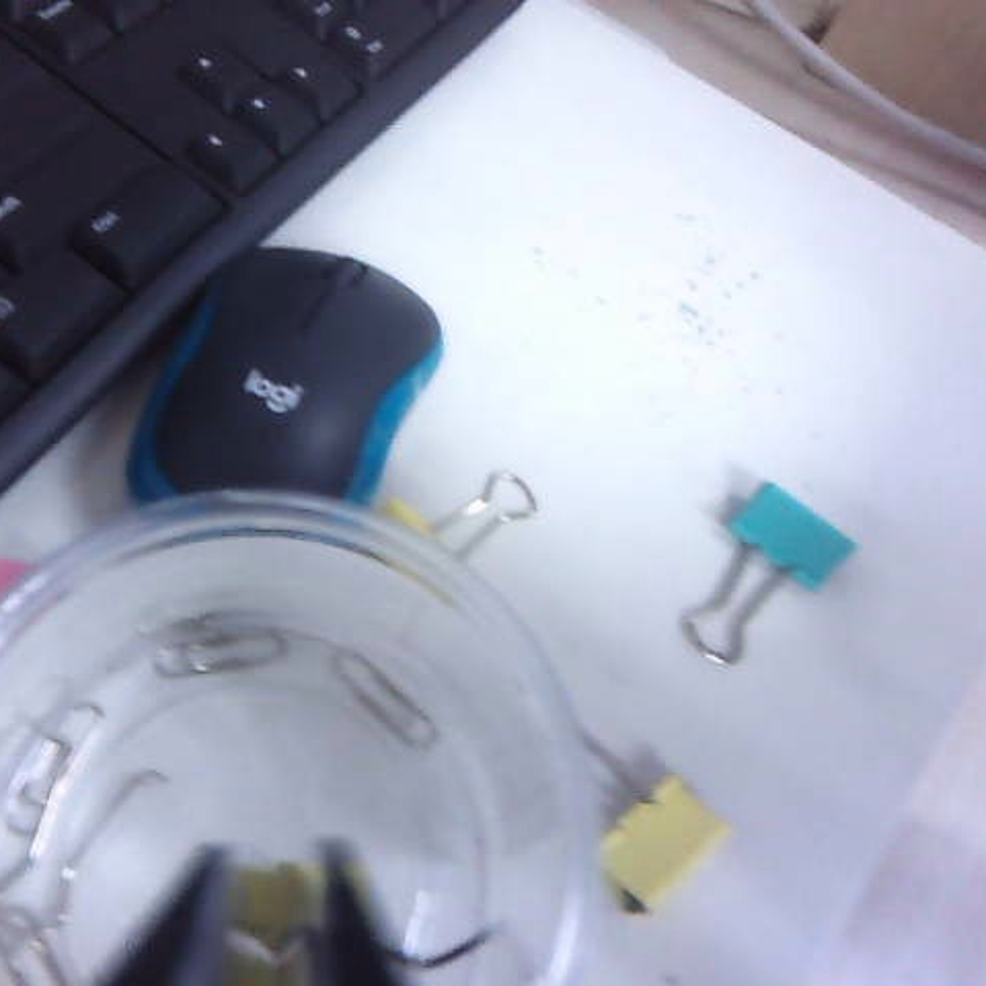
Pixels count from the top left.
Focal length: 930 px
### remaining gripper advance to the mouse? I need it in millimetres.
122 millimetres

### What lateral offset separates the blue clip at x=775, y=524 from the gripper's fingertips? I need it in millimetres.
Right: 111 millimetres

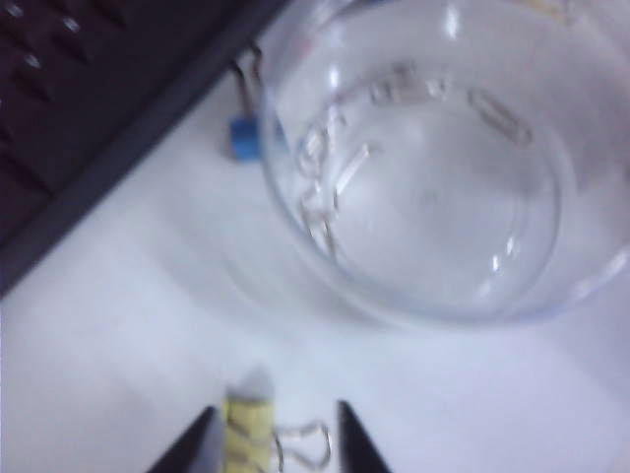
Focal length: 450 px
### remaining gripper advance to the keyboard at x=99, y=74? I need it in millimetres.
103 millimetres

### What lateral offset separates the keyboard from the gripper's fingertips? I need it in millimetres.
Left: 72 millimetres

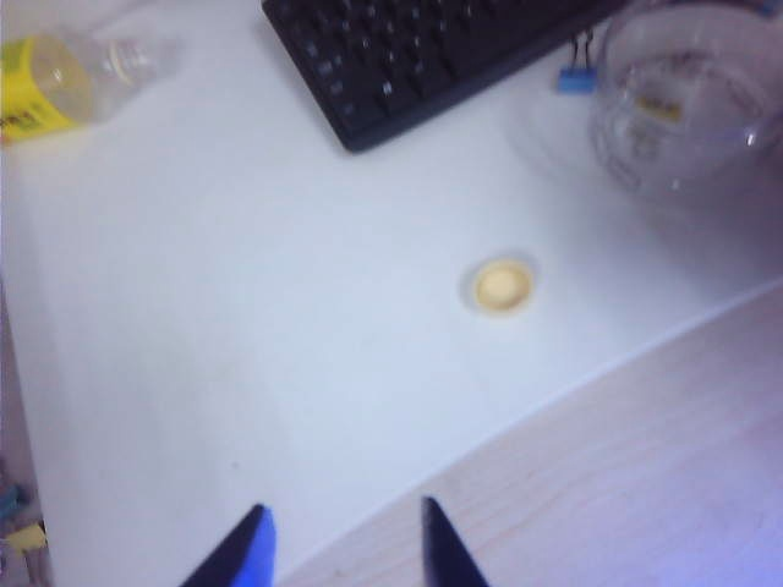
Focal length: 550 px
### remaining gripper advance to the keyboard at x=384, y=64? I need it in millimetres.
325 millimetres

